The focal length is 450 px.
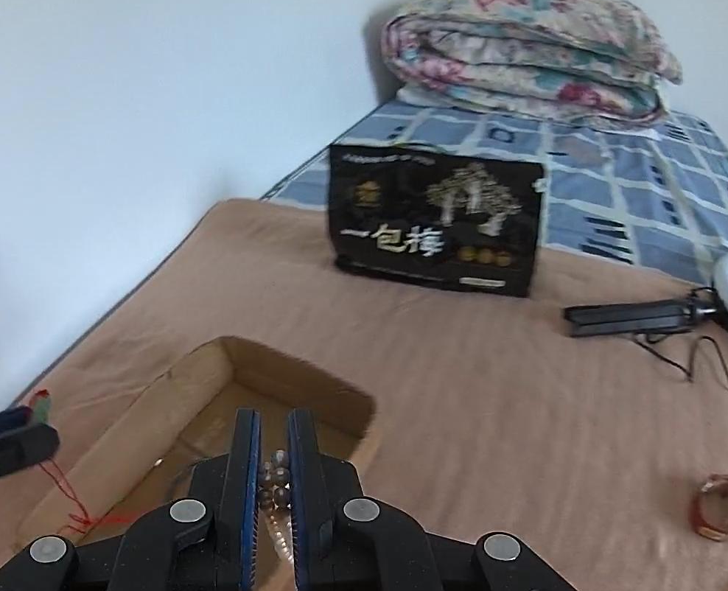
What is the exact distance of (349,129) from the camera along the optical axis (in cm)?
100.6

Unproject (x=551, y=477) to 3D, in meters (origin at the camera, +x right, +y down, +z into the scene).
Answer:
(0.158, 0.142, 0.325)

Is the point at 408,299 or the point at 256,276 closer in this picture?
the point at 408,299

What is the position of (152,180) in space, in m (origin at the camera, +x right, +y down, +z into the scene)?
(-0.278, -0.158, 0.546)

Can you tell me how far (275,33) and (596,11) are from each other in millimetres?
712

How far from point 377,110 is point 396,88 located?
8.41 inches

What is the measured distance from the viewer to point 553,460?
0.336 meters

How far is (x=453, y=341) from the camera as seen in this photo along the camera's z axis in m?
0.450

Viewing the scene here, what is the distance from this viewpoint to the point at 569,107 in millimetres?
948

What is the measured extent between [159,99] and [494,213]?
445mm

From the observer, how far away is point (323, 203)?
70.8 cm

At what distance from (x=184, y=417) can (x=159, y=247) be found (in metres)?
0.307

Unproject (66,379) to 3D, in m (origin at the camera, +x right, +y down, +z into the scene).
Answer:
(-0.325, 0.095, 0.418)

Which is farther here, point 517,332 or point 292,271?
point 292,271

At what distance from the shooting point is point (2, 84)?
31.6 centimetres

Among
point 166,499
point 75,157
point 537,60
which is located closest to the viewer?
point 166,499

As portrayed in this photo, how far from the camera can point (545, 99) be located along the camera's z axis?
962mm

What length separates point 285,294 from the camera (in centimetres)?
51.8

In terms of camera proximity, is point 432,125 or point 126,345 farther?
point 432,125

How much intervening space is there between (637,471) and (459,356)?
0.680 ft

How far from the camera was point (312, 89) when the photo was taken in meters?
0.851

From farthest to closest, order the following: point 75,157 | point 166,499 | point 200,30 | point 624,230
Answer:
point 624,230 > point 200,30 > point 75,157 > point 166,499

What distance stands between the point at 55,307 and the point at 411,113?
0.909 meters
